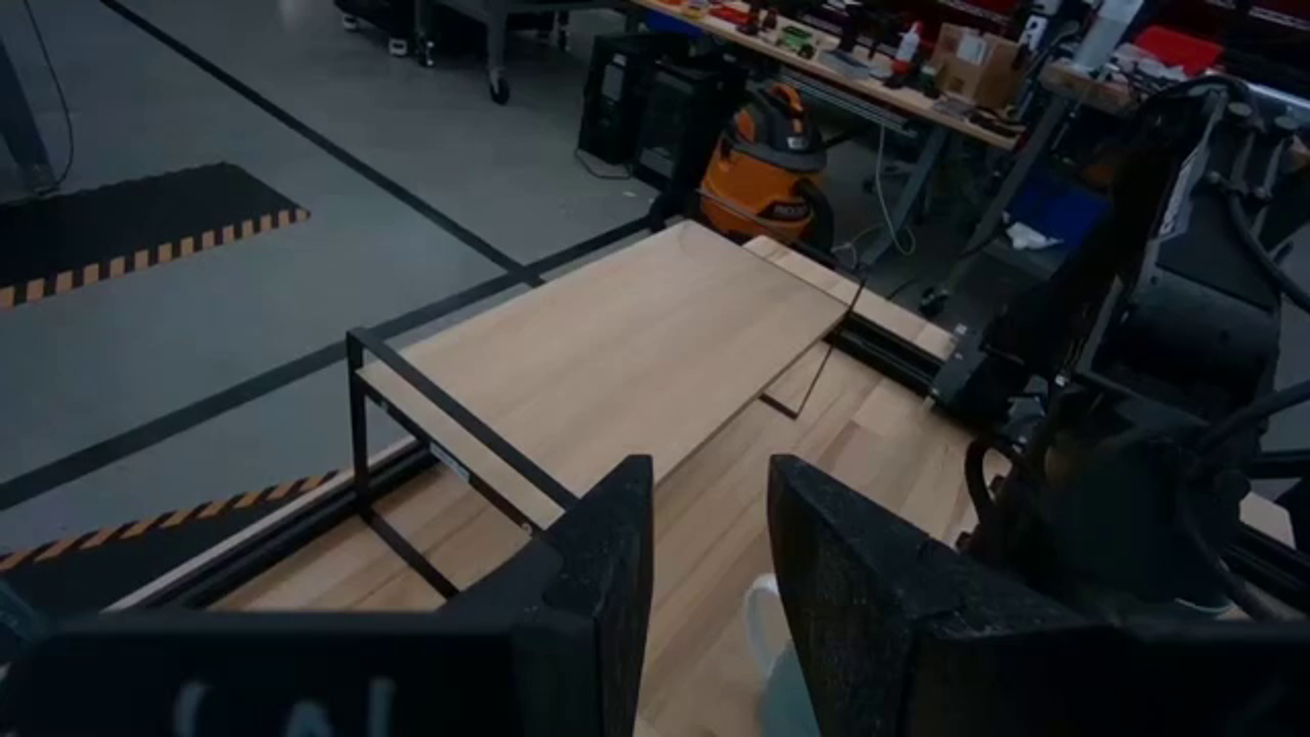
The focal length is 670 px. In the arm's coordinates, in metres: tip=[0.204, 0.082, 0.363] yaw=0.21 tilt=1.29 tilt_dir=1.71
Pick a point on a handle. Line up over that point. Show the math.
Handle: pixel (752, 621)
Where the gripper would land: below the picture
Offset right in the picture ~ 0.146 m
Offset up in the picture ~ 0.212 m
Picture right, in the arm's axes = (cos(yaw), sin(yaw)) = (cos(0.21), sin(0.21)) = (0.978, 0.208)
Picture up, in the arm's axes = (-sin(yaw), cos(yaw)) = (-0.208, 0.978)
Move = offset right * picture right + offset up * picture up = 0.146 * (0.978, 0.208) + 0.212 * (-0.208, 0.978) = (0.099, 0.238) m
Target = tip + move = (0.204, 0.082) + (0.099, 0.238) = (0.303, 0.320) m
Length of the move = sqrt(0.099**2 + 0.238**2) = 0.258 m
Already lined up (within 0.02 m)? 0.258 >= 0.02, so no
